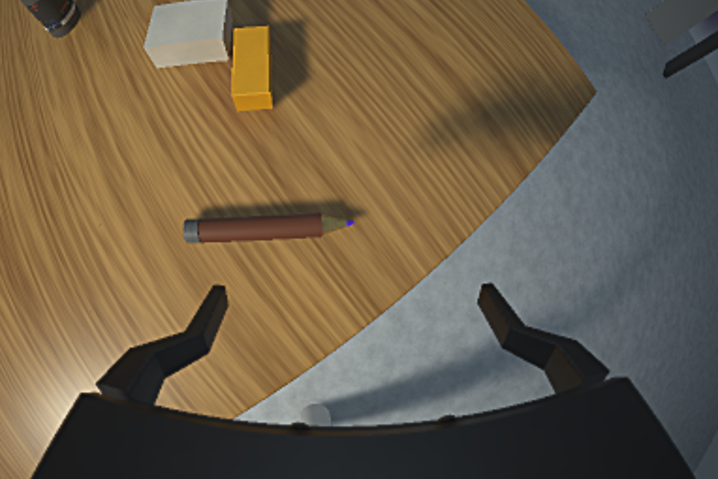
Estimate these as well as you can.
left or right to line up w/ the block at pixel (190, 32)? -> left
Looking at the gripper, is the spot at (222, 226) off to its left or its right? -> left
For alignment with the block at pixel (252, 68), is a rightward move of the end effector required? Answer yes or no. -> no
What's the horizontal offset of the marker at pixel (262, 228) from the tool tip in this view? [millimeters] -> 59 mm to the left
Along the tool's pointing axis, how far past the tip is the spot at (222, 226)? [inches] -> 3.9 in
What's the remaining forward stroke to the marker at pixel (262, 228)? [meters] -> 0.102 m
